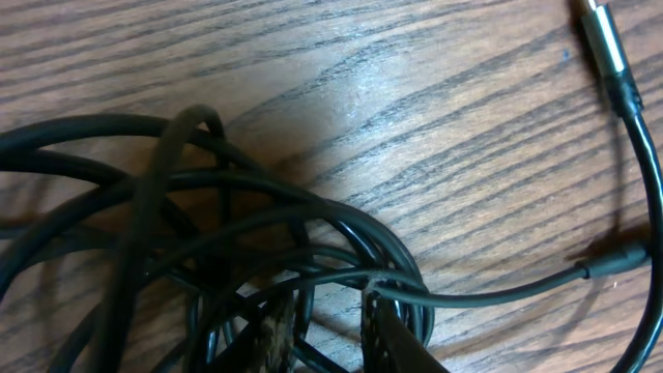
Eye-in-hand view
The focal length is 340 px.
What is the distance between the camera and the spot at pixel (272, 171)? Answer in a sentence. The estimated depth of the spot at pixel (272, 171) from the camera is 10.5 centimetres.
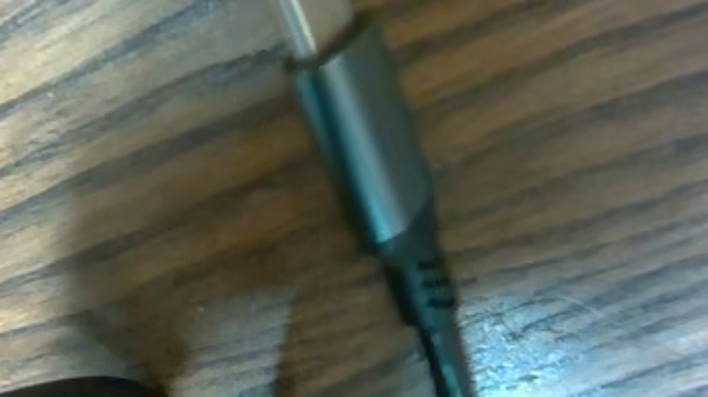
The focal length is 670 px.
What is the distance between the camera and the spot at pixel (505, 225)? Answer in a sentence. The estimated depth of the spot at pixel (505, 225) from the camera is 8.3 centimetres.
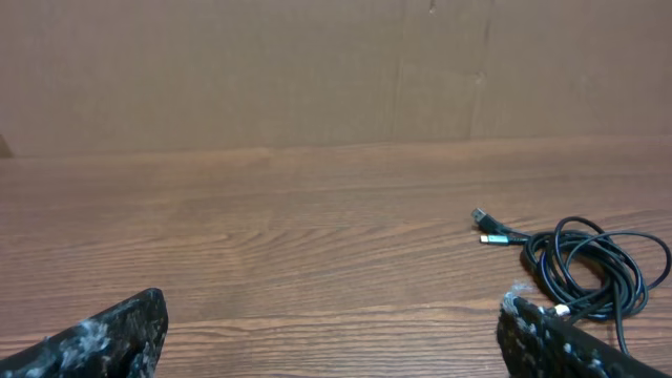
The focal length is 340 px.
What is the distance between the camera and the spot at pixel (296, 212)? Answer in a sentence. The estimated depth of the spot at pixel (296, 212) from the camera is 43.5 centimetres.
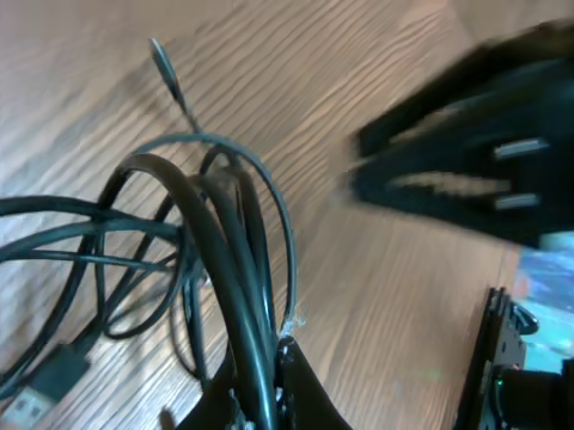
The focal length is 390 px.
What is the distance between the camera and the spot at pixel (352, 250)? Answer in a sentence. The estimated depth of the spot at pixel (352, 250) from the camera is 39.3 centimetres.
